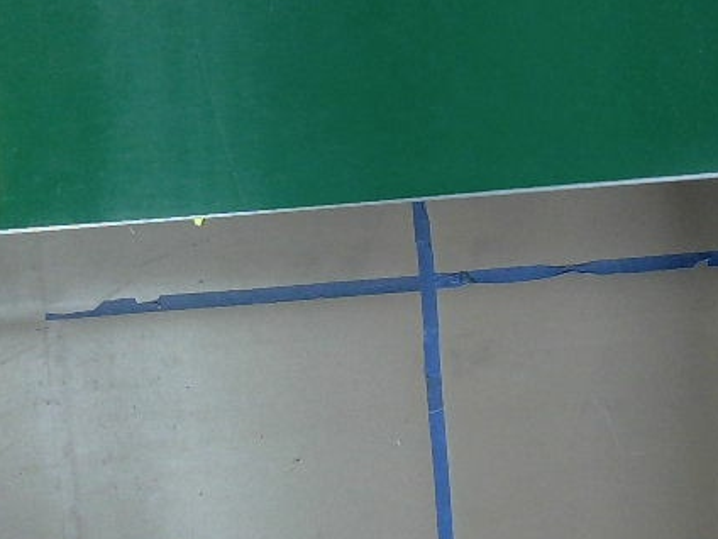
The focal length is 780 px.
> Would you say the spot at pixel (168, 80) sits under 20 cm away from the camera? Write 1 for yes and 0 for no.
0
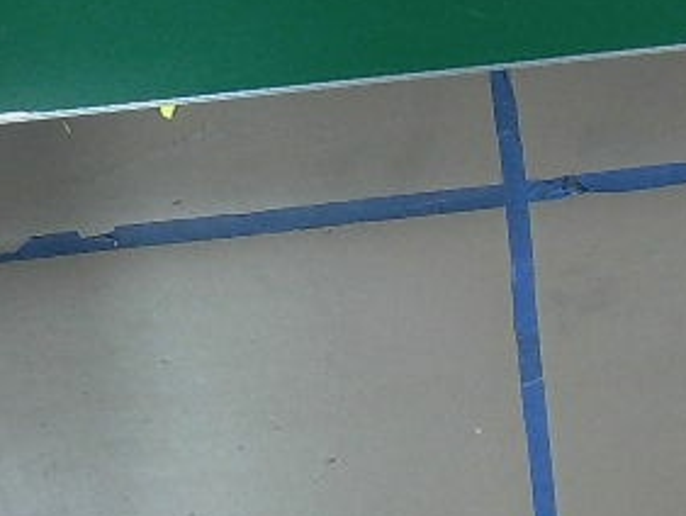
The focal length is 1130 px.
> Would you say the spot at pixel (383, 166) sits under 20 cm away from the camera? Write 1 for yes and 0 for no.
0
